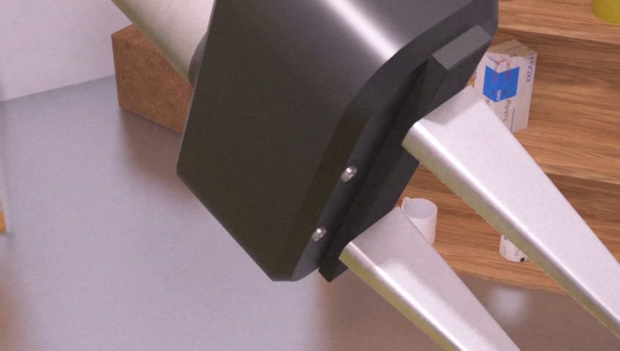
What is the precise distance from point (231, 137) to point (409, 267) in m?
0.07

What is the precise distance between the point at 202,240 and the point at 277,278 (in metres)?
1.97

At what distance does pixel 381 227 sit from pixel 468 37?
0.284 feet

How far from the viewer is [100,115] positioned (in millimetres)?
2720

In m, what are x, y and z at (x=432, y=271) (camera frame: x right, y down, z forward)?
(0.038, 0.029, 0.332)

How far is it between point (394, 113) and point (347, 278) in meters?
1.93

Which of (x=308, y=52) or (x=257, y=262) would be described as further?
(x=257, y=262)

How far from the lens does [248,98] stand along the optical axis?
292 mm

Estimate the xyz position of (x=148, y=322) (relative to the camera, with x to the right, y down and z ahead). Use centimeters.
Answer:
(-31.1, 28.4, 208.5)

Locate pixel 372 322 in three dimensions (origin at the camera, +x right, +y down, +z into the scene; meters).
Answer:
(0.121, 0.284, 2.088)

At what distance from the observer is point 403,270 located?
0.33 metres

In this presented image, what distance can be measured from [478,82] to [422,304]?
1767 mm

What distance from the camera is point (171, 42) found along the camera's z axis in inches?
12.50

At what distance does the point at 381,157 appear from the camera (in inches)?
11.77

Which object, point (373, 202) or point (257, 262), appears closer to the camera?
point (373, 202)

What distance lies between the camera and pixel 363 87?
25.9 cm

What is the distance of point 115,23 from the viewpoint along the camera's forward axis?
111.04 inches

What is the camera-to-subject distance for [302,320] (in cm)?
209.2

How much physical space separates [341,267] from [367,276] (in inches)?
0.82

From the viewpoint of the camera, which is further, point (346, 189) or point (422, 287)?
point (422, 287)

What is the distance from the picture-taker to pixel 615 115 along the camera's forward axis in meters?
2.11

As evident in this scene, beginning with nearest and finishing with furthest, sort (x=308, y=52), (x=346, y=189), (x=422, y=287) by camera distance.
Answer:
(x=308, y=52) → (x=346, y=189) → (x=422, y=287)

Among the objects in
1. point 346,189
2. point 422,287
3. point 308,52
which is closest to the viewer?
point 308,52
